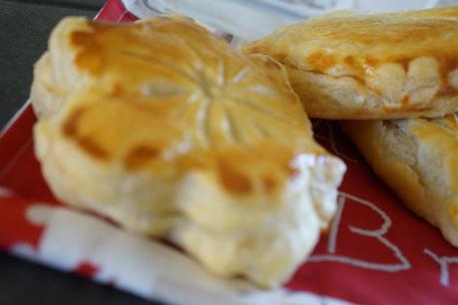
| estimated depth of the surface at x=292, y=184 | 25.1 cm |
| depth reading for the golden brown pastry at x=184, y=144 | 25.1 cm |
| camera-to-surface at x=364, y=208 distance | 33.3 cm |
